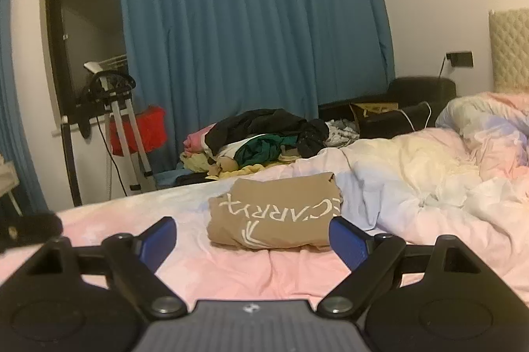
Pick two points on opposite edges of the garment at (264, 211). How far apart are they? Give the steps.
Real size ≈ 22.6 cm
Endpoints: (211, 213), (340, 209)
Size in the image = √((340 - 211)² + (213 - 209)²) = 129 px
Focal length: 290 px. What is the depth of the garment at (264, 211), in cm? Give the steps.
Depth = focal length × real size / size in the image = 290 × 22.6 / 129 = 50.8 cm
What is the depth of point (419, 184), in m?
0.536
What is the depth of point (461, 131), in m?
0.726
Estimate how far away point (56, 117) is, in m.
1.667
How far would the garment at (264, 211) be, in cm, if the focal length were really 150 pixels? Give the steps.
Depth = focal length × real size / size in the image = 150 × 22.6 / 129 = 26.3 cm
